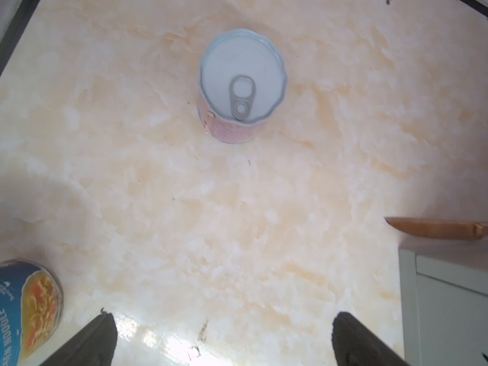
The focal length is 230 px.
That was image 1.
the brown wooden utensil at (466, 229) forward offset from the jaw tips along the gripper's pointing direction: 15.9 cm
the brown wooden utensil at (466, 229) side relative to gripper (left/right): right
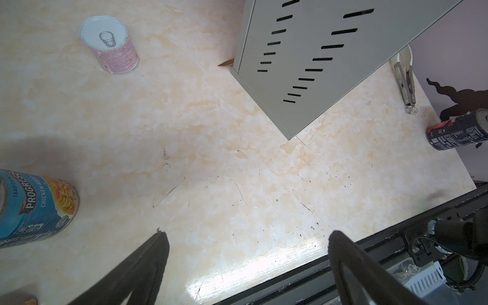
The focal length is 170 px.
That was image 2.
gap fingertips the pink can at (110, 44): 39.1 cm
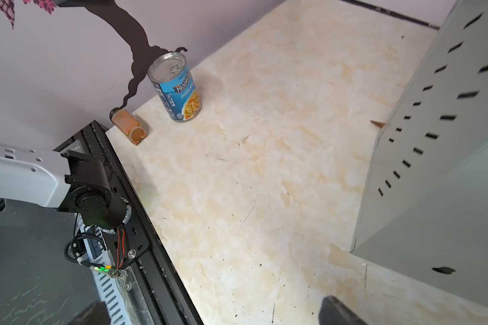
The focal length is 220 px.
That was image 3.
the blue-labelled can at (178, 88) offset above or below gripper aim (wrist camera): up by 5.1 cm
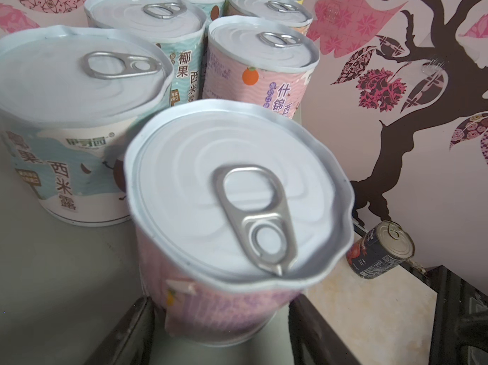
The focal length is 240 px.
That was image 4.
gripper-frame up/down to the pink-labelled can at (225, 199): up by 4.9 cm
